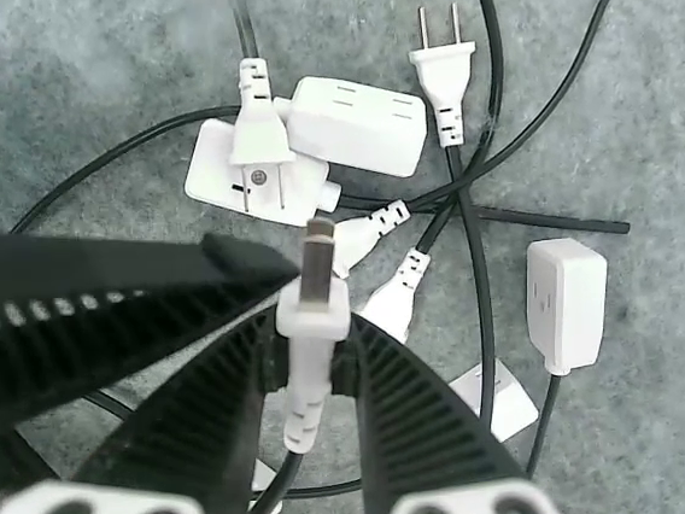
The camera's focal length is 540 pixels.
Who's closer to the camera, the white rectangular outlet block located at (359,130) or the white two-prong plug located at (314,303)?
the white two-prong plug

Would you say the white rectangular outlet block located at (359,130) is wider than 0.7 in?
yes

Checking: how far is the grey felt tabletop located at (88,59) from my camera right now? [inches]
Its depth is about 8.1 in.

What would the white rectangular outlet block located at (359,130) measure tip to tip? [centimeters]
I make the white rectangular outlet block located at (359,130) about 5.2 cm.

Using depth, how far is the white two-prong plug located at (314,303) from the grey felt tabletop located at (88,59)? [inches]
About 5.8 in apart.

